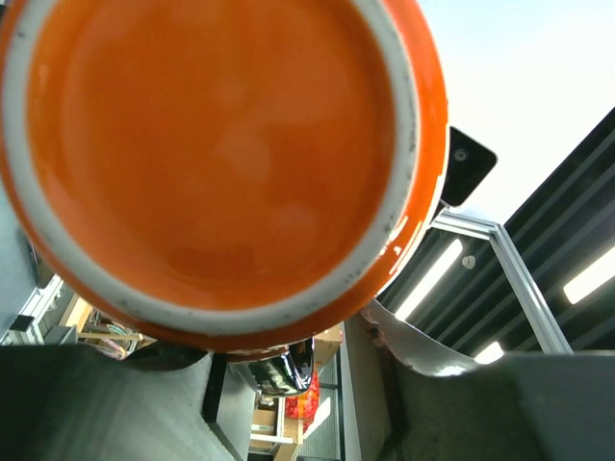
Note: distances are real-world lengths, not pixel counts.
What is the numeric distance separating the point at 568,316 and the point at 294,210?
2313mm

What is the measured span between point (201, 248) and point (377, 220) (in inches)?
1.36

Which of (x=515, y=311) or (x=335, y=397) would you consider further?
(x=335, y=397)

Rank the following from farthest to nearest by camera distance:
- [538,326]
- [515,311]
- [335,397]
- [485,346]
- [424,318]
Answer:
[335,397] > [424,318] > [485,346] > [515,311] > [538,326]

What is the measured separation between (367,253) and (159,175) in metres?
0.04

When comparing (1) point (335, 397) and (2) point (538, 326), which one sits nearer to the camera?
(2) point (538, 326)

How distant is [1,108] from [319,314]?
6.7 centimetres

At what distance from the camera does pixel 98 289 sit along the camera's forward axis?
2.66 inches

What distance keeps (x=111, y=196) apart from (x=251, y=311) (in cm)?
3.5

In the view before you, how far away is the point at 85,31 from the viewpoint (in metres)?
0.07

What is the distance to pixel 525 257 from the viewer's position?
224.6 centimetres

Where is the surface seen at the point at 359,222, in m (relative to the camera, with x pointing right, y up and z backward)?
(0.010, 0.001, -0.071)

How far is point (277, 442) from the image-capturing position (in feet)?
11.23

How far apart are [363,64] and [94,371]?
62 mm

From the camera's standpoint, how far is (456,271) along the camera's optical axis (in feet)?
9.62

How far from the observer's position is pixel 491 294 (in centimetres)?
255.3

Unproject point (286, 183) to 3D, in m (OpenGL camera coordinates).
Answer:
(-0.004, 0.009, -0.073)

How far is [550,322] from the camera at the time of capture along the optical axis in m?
0.67

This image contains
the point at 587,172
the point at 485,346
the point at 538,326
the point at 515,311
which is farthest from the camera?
the point at 485,346

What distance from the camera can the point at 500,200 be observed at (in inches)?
31.95

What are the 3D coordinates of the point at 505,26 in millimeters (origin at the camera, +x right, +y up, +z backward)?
(304, 313, -571)

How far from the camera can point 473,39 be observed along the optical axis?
0.59 meters
